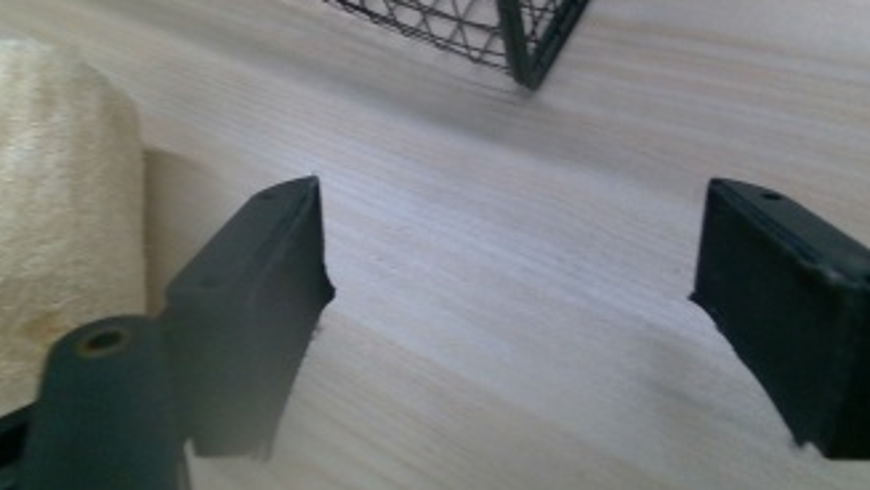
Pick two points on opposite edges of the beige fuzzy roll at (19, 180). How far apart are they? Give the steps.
Real size ≈ 8.8 cm
Endpoints: (19, 43), (19, 379)
Size in pixels = 379 − 43 = 336 px
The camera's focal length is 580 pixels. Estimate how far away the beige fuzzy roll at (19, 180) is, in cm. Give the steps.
Distance = focal length × real size / size in pixels = 580 × 8.8 / 336 = 15.2 cm
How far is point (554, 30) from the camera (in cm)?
18.1
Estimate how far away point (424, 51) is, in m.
0.19
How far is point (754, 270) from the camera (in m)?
0.09
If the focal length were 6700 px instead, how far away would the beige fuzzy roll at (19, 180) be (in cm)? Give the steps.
Distance = focal length × real size / size in pixels = 6700 × 8.8 / 336 = 175.5 cm
